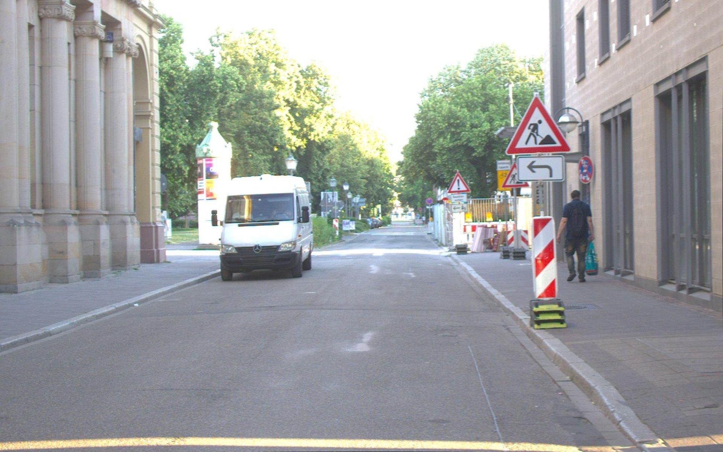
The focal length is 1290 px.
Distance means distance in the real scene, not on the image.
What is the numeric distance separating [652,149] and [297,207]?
11358 millimetres

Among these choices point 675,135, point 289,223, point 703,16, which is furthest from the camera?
point 289,223

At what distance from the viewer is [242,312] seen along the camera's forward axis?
1999 cm

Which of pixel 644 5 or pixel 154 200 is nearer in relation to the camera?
pixel 644 5

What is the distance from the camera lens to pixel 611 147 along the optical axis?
89.2 ft

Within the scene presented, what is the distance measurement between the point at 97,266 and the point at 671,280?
1429 cm

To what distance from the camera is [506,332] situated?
1686 cm

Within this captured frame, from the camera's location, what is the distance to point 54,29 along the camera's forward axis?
1073 inches

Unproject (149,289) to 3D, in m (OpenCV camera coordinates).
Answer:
(-4.15, 1.35, 25.48)

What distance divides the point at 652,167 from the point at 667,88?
1938mm

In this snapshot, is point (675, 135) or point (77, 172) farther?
point (77, 172)

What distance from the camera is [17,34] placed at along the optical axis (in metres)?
23.7

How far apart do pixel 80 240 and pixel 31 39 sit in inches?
184

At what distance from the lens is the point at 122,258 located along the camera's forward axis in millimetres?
32581

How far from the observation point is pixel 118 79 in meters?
32.9

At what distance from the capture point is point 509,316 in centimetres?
1921

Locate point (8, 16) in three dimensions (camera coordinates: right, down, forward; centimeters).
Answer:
(-642, -373, 2363)

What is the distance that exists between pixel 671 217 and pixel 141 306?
9.13 meters

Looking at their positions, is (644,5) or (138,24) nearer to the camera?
(644,5)

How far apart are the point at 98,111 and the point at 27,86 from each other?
20.3 feet

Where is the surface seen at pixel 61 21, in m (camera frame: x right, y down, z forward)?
(-6.27, -4.19, 27.18)

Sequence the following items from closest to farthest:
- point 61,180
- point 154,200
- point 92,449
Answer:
point 92,449
point 61,180
point 154,200

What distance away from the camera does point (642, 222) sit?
24.7 m
